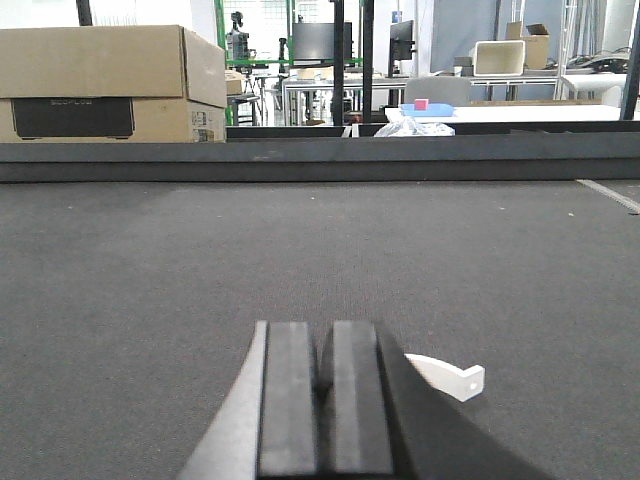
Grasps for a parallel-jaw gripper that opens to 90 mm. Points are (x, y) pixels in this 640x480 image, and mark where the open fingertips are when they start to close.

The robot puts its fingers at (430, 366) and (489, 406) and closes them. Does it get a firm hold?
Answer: No

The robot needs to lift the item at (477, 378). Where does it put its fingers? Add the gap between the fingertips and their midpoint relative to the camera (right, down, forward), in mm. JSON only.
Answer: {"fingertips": [[442, 355], [458, 415]], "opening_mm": 70, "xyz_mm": [97, 118, 370]}

